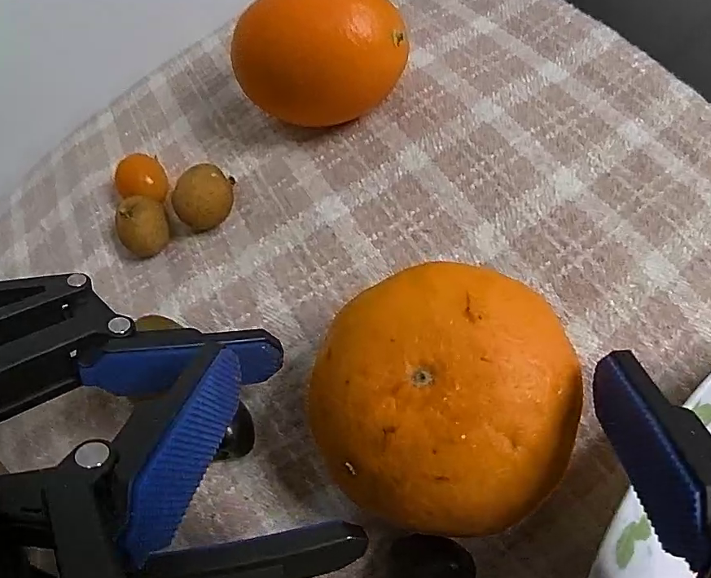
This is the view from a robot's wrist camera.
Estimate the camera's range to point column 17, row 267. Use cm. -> The image puts point column 17, row 267 at a depth of 23.3 cm.
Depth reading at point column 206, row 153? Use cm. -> The range from the camera to point column 206, row 153 is 22.9 cm.
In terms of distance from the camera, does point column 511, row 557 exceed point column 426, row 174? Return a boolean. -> false
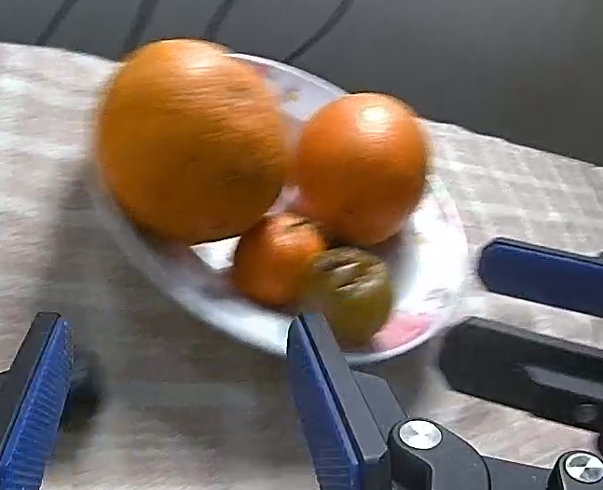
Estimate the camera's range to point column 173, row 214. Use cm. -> The image puts point column 173, row 214 at a depth of 17.9 cm.
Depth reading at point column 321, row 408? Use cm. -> The range from the camera to point column 321, row 408 is 9.4 cm.
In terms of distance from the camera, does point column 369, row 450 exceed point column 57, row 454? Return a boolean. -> false
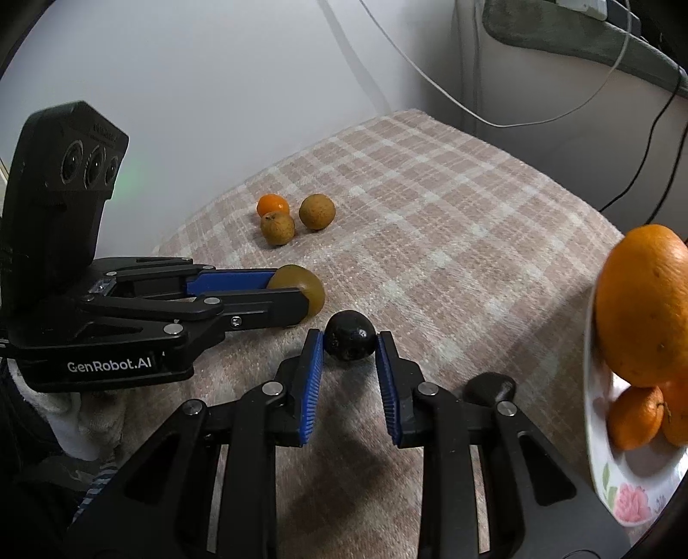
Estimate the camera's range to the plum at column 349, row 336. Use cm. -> The image puts the plum at column 349, row 336 at a depth of 11.5 cm.
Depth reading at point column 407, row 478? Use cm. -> The range from the camera to point column 407, row 478 is 9.1 cm.
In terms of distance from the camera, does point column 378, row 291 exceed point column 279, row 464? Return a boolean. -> true
